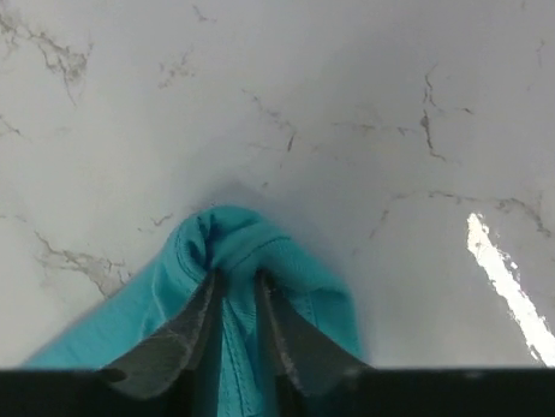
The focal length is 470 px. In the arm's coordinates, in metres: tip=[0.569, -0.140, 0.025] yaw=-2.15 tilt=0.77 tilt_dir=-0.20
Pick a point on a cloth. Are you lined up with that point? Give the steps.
Cloth: pixel (231, 239)
Where the gripper would land, going straight down: (243, 281)
Offset right in the image ≈ -0.004 m
Offset up in the image ≈ 0.014 m
Image right, in the arm's axes = (cos(yaw), sin(yaw)) = (cos(-2.15), sin(-2.15)) = (-0.547, -0.837)
Image up, in the arm's axes = (-sin(yaw), cos(yaw)) = (0.837, -0.547)
Move = offset right × image right + offset up × image up = -0.004 × (-0.547, -0.837) + 0.014 × (0.837, -0.547) = (0.014, -0.004) m
Goal = tip + move = (0.569, -0.140) + (0.014, -0.004) = (0.583, -0.144) m
Length of the move = √(0.014² + (-0.004)²) = 0.015 m
Lined up (within 0.02 m)? 0.015 < 0.02, so yes
